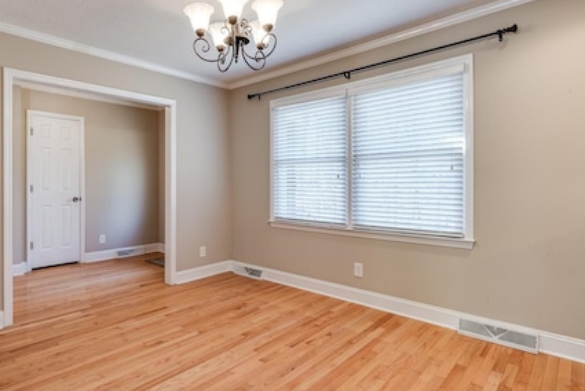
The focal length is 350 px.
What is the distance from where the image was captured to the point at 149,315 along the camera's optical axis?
3.04 m

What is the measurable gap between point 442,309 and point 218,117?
128 inches

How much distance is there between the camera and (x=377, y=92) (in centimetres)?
342

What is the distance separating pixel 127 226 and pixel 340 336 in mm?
4154

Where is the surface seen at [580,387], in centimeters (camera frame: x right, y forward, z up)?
(161, 233, -110)

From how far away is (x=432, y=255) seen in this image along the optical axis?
3191mm

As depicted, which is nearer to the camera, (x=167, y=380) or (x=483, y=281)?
(x=167, y=380)

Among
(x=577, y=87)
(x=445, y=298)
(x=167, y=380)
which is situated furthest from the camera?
(x=445, y=298)

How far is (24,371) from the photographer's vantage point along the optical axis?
6.71ft

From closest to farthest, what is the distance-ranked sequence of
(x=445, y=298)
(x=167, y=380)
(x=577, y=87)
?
1. (x=167, y=380)
2. (x=577, y=87)
3. (x=445, y=298)

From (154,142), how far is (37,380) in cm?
450

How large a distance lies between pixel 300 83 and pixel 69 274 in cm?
378

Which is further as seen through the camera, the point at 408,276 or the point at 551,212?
the point at 408,276

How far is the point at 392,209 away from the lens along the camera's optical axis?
340cm

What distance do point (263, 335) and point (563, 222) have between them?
2.23 metres

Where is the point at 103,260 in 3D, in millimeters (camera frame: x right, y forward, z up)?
(-2952, 5106, -1015)

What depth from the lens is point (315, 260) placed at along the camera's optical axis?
3920 millimetres

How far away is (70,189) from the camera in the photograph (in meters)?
4.79

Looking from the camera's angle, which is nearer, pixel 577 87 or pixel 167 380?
pixel 167 380

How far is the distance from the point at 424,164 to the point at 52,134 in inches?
187

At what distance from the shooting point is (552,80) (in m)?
2.68

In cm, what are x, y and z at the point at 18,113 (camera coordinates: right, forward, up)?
(-363, 412, 108)

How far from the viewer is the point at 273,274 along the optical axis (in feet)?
13.9
